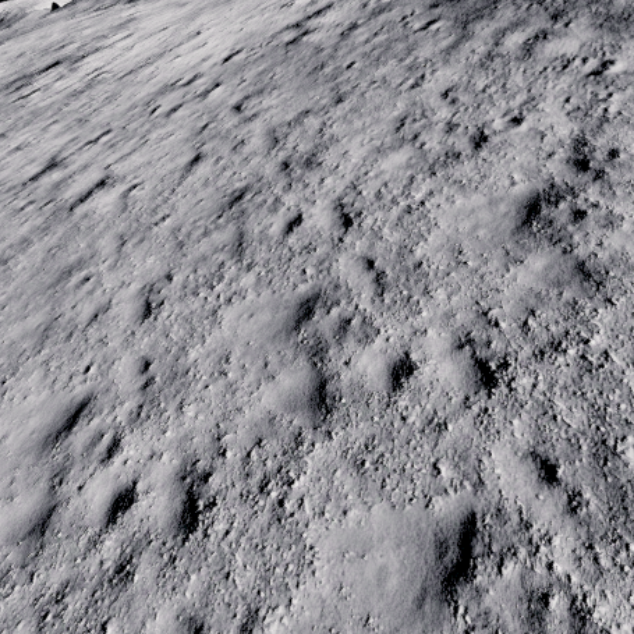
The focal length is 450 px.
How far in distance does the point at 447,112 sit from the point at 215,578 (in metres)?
10.4

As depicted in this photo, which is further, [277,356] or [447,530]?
[277,356]

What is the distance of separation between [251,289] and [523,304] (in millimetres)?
4295

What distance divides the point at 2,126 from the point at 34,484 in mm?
17649

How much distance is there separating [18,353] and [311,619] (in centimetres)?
715

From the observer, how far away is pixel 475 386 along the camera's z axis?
5783mm

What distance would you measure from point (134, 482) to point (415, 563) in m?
3.71

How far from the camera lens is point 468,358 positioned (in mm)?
6088

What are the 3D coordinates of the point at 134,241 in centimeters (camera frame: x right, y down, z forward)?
(-410, -165, 980)

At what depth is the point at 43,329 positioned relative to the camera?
27.4 ft

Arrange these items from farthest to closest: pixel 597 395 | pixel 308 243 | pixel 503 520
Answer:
pixel 308 243, pixel 597 395, pixel 503 520

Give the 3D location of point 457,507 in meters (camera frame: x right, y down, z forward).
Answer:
(1.49, 2.06, 4.77)

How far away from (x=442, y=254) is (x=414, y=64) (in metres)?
7.69

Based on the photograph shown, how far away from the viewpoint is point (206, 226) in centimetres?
960

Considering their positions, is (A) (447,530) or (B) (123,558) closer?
(A) (447,530)

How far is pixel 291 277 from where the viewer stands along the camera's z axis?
312 inches

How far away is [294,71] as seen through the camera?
14444 mm

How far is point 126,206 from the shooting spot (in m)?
11.0

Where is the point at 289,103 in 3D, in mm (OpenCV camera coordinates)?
(-837, -5882, 12914)

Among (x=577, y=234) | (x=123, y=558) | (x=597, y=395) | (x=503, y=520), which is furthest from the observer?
(x=577, y=234)

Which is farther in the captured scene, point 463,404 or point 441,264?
point 441,264

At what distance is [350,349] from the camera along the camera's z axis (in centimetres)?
658

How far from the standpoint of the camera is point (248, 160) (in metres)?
11.2
